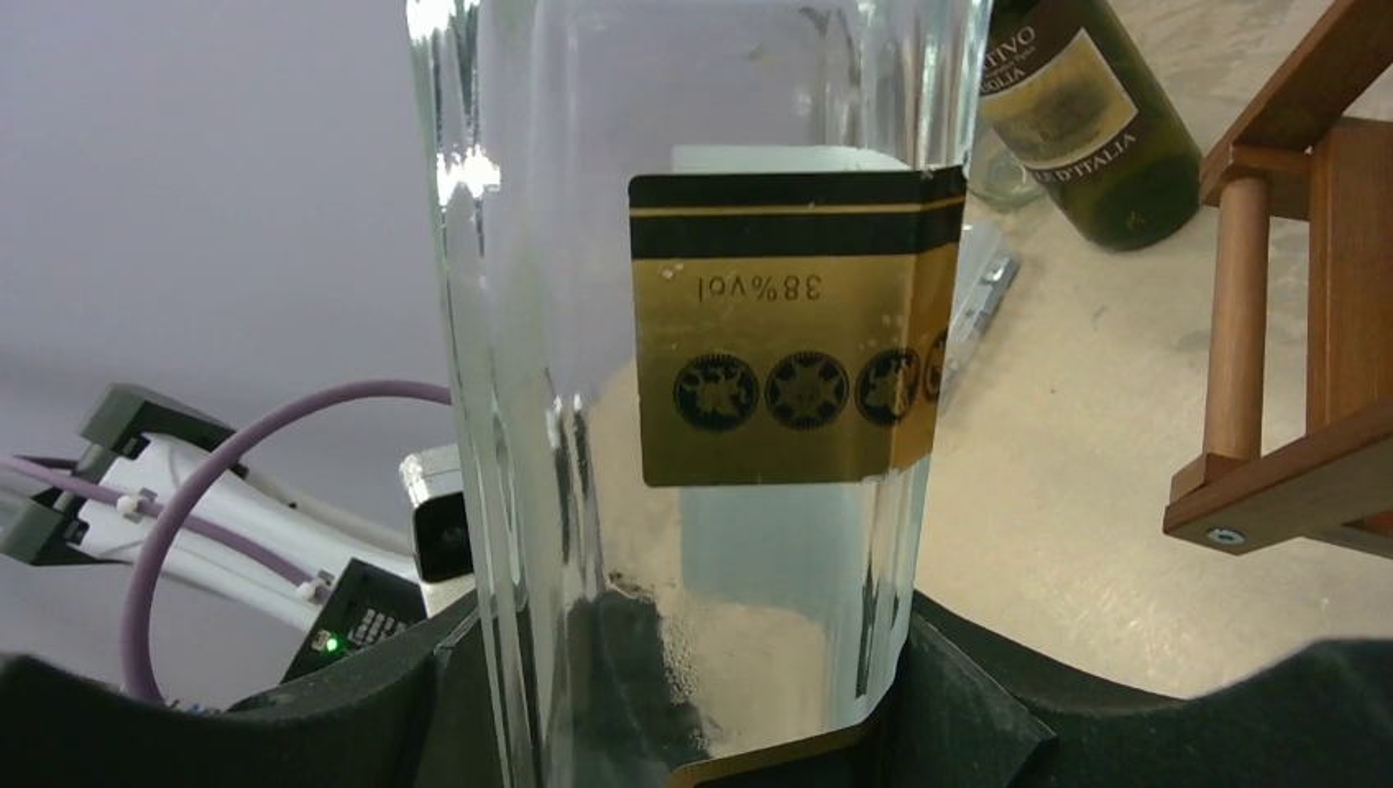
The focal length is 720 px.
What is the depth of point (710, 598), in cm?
8.3
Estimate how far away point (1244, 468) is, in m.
0.164
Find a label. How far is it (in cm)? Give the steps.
Pixel: (795, 263)
Edges: (797, 175), (805, 481)
Size in pixels = √((805 − 797)² + (481 − 175)²) = 306 px
Actual size ≈ 3.2 cm
Distance = focal length × actual size / size in pixels = 720 × 3.2 / 306 = 7.5 cm
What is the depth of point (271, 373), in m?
0.738
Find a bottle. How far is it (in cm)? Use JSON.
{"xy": [1076, 105], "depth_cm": 35.3}
